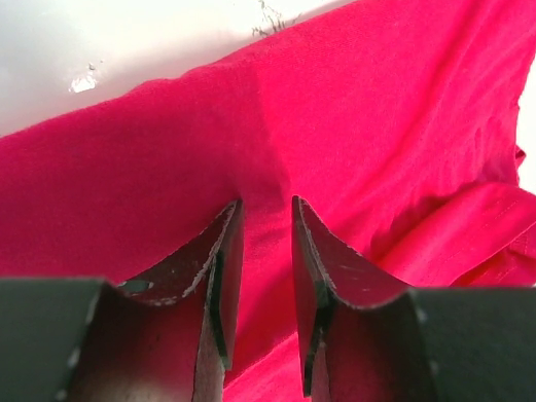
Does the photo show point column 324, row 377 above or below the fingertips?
In the photo, point column 324, row 377 is below the fingertips.

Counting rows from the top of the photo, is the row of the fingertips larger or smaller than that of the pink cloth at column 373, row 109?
The row number is larger for the fingertips.

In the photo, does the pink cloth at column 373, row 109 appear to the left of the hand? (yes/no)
No.

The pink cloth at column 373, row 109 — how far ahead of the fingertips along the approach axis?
About 4.7 cm along the axis.

